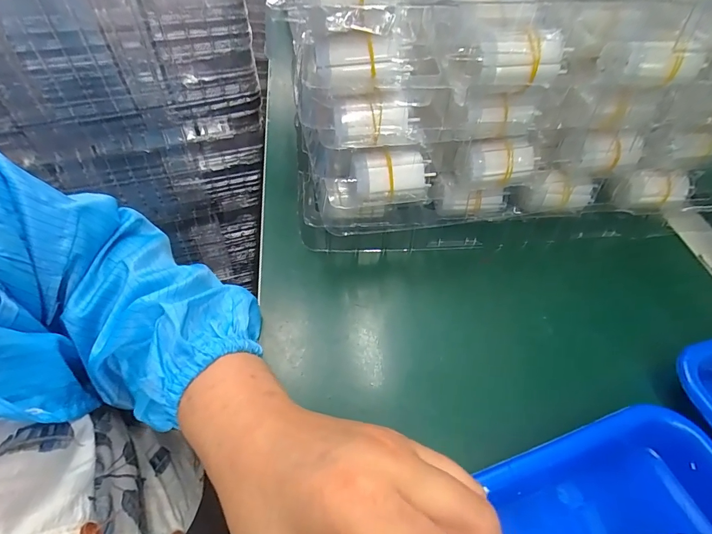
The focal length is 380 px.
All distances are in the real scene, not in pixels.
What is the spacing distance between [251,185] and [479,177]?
458 millimetres

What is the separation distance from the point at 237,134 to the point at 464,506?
0.570 metres

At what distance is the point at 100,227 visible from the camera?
269 mm

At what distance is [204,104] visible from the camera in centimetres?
53.3

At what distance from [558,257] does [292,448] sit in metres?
0.304

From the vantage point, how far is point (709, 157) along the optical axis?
13.57 inches

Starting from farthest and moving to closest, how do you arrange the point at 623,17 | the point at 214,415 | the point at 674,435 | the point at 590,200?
the point at 590,200 > the point at 623,17 > the point at 674,435 > the point at 214,415

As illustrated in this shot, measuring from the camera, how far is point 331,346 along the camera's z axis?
399 mm

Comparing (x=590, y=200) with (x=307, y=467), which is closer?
(x=307, y=467)

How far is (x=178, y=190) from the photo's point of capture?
619 millimetres

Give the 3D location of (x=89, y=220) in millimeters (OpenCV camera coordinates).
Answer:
(-181, -31, 259)

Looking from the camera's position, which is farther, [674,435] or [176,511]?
[176,511]

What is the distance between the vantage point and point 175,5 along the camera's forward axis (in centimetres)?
43.9

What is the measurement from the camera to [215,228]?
2.336 ft

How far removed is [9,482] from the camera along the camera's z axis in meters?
0.173

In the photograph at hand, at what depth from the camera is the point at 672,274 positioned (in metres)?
0.356

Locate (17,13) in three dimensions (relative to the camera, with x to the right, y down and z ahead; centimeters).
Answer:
(-35.6, -26.7, 40.3)

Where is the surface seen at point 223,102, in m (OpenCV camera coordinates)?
(-0.187, -0.231, 0.539)

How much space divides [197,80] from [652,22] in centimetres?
48.5

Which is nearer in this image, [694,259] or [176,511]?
[176,511]

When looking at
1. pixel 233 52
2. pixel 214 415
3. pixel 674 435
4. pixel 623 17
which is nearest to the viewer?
pixel 214 415

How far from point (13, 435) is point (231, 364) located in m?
0.101

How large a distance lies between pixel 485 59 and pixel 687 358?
24.7cm
